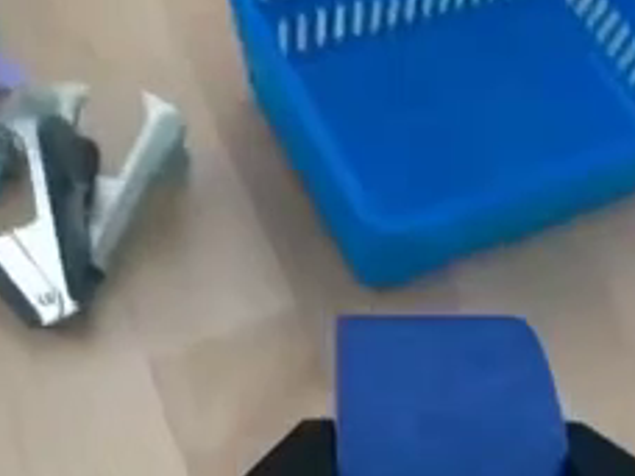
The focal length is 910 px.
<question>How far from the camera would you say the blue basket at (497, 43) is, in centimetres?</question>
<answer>approx. 33.3 centimetres</answer>
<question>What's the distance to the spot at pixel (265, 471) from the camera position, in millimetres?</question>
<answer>approx. 89 millimetres</answer>
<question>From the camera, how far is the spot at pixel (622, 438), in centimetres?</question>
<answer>approx. 25.8 centimetres</answer>
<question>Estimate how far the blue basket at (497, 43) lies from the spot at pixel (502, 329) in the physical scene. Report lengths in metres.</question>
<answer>approx. 0.243 metres</answer>
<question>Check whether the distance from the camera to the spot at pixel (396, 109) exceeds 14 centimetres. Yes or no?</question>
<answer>yes</answer>
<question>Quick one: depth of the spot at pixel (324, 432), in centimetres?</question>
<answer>approx. 10.0 centimetres</answer>
